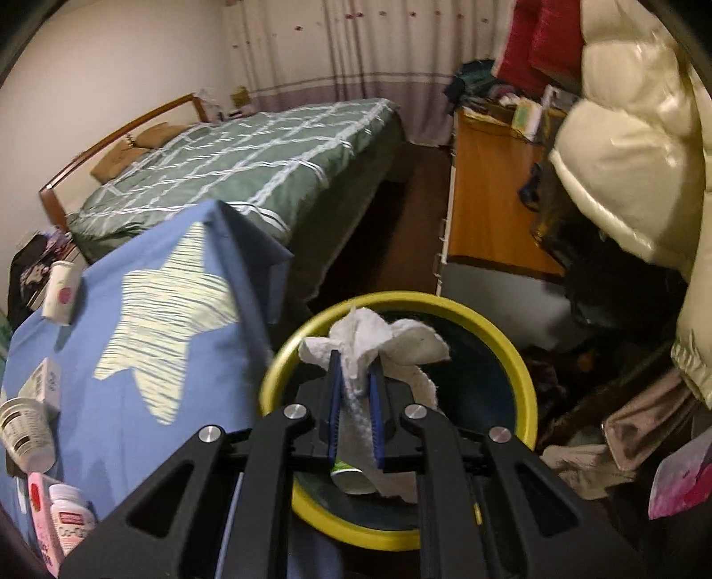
Operator: hey which is further back, the tube located at (351, 475) or the bin located at (512, 356)
a: the bin
b: the tube
Robot: b
Operator: Which is nearer to the camera, would you say: the blue table located at (147, 383) or the surface at (319, 428)?
a: the blue table located at (147, 383)
b: the surface at (319, 428)
Robot: b
Operator: Note to self: check how much farther the surface at (381, 188) is from the camera than the paper towel located at (369, 343).
a: 185 cm
b: 120 cm
Robot: a
